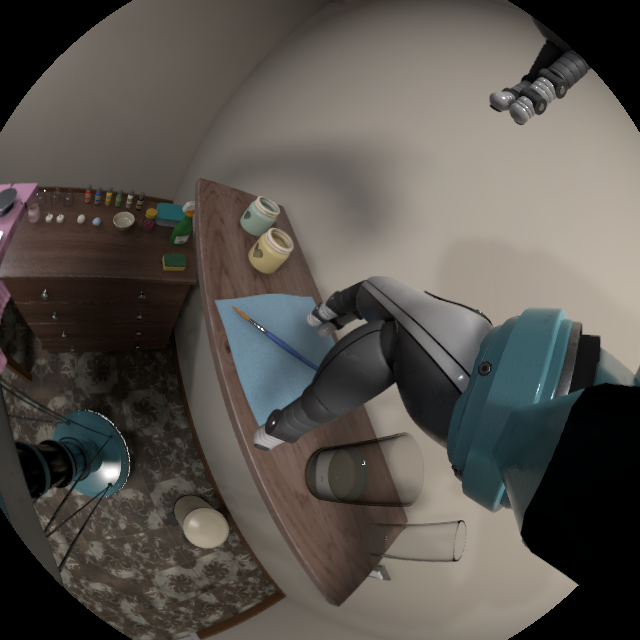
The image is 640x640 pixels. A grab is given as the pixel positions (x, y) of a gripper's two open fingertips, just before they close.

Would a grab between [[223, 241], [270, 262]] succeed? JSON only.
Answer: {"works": false, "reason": "finger_hits_object"}

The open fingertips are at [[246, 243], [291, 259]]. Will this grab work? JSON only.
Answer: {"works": true}

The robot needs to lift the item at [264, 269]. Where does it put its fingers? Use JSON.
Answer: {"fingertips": [[253, 235], [288, 265]]}

